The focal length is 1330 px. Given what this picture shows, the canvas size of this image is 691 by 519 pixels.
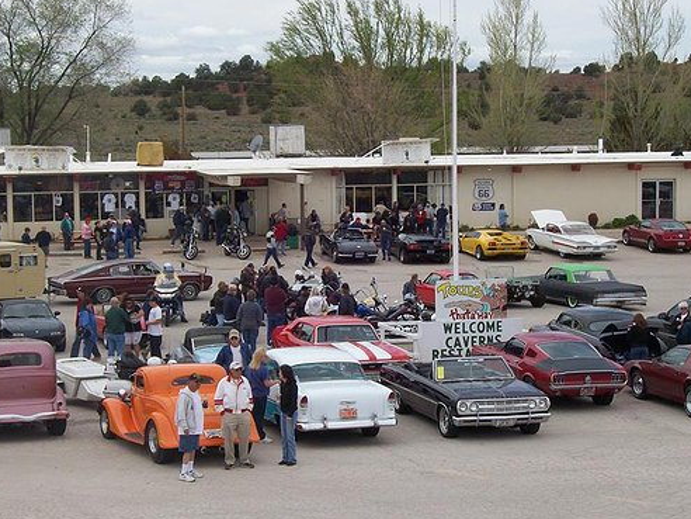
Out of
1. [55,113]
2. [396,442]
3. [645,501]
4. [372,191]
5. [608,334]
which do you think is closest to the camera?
[645,501]

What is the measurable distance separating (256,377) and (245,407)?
1708 mm

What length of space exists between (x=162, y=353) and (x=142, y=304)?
2.80 m

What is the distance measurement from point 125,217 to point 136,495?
35.0 meters

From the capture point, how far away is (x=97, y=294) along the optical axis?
33.9 meters

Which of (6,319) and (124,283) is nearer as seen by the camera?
(6,319)

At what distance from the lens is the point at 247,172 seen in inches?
1917

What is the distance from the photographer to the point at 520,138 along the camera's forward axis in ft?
247

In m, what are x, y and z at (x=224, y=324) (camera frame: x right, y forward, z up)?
(-2.61, 28.52, -1.39)

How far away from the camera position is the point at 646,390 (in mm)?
22950

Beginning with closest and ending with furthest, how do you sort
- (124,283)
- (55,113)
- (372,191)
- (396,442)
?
(396,442)
(124,283)
(372,191)
(55,113)

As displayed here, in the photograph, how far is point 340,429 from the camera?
760 inches

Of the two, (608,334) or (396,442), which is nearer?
(396,442)

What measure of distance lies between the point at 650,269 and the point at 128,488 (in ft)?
95.7

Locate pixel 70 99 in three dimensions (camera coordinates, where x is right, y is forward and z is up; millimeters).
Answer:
(-15177, 73664, 8848)

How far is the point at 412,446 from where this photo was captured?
63.3 feet

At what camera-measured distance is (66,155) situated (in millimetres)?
49726

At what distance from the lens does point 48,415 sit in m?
19.3

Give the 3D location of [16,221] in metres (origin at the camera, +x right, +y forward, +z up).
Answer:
(-12.30, 49.72, 1.42)

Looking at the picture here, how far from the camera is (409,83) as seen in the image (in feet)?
258

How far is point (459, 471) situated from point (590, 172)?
3912cm

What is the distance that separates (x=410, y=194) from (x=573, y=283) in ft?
65.6

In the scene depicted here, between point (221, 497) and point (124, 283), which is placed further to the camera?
point (124, 283)
